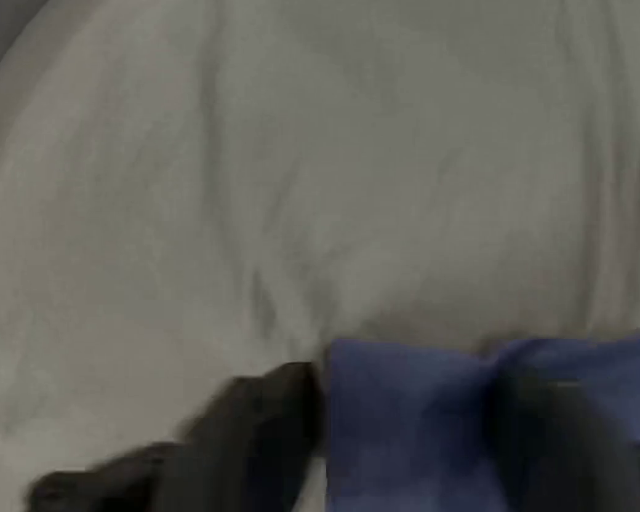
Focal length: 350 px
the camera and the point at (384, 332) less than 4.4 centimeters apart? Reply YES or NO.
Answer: NO
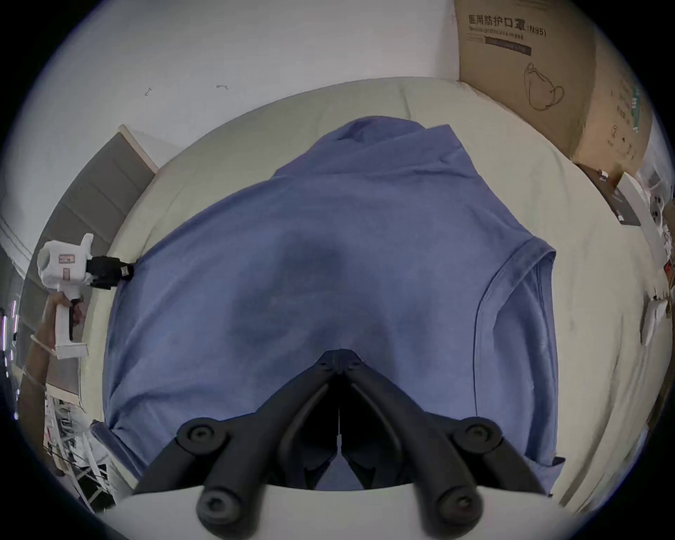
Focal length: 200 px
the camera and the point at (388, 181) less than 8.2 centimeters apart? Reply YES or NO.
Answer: NO
